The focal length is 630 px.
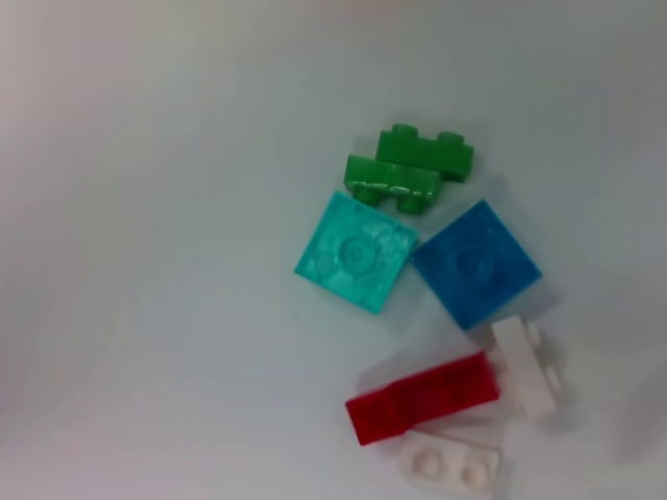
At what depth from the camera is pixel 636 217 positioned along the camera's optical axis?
217mm

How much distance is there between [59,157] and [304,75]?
9.4 cm

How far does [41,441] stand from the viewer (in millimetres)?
224

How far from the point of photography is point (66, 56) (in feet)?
0.773

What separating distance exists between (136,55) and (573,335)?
185mm

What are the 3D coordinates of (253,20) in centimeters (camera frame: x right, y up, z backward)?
(-3.1, 8.5, -23.1)

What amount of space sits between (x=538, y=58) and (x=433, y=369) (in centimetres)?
11.4

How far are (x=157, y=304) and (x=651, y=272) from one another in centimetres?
17.1

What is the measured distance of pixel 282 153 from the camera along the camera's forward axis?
8.92 inches

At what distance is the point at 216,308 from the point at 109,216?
0.169 ft

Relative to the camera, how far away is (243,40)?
23.1 centimetres

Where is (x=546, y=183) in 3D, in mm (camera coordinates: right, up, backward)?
(71, 24, -219)

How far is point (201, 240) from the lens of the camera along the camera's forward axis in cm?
22.6

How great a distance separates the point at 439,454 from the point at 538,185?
0.318 ft

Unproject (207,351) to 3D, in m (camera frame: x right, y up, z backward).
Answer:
(-0.046, -0.034, -0.222)

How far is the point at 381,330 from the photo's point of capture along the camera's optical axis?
219 millimetres

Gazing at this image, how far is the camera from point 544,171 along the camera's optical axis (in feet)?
0.721

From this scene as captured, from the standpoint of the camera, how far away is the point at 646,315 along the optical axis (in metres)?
0.214
